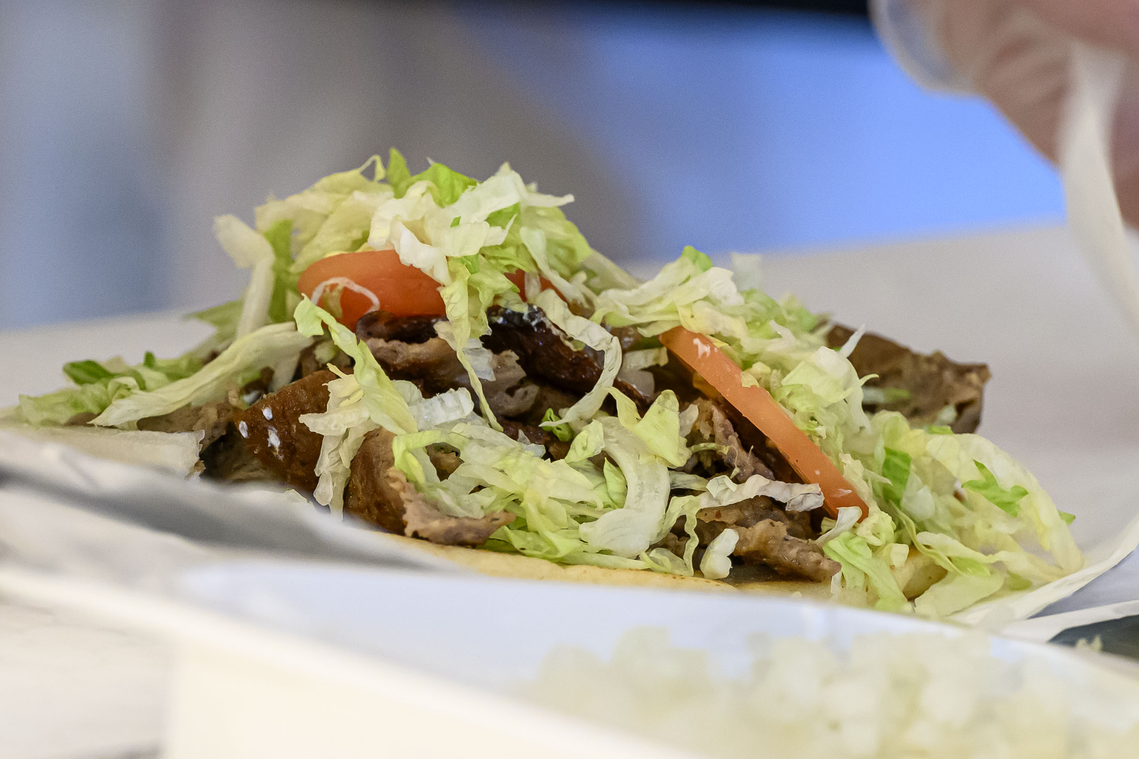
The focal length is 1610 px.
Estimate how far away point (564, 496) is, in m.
0.287
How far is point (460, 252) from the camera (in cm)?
30.4
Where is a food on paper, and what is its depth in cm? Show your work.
Pixel: (577, 408)
Opposite edges: (66, 367), (1064, 515)
Span in pixels = √((1064 − 66)² + (515 − 367)²) = 1009 px
Real span ≈ 19.0 cm
Depth = focal length × real span / span in pixels = 1610 × 19.0 / 1009 = 30.3 cm
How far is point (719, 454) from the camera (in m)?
0.298
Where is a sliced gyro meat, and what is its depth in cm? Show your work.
Pixel: (917, 382)
Opposite edges: (826, 342), (982, 410)
Span in pixels = √((982 − 826)² + (410 − 342)²) = 170 px
Real span ≈ 3.7 cm
Depth = focal length × real span / span in pixels = 1610 × 3.7 / 170 = 35.0 cm
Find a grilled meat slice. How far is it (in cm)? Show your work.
Pixel: (404, 500)
Opposite edges: (351, 469), (484, 541)
Span in pixels = √((484 − 351)² + (541 − 469)²) = 151 px
Real span ≈ 2.6 cm
Depth = focal length × real span / span in pixels = 1610 × 2.6 / 151 = 27.7 cm
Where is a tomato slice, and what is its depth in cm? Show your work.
Pixel: (763, 416)
Opposite edges: (673, 329), (867, 514)
Span in pixels = √((867 − 673)² + (514 − 329)²) = 268 px
Real span ≈ 5.0 cm
Depth = focal length × real span / span in pixels = 1610 × 5.0 / 268 = 30.0 cm
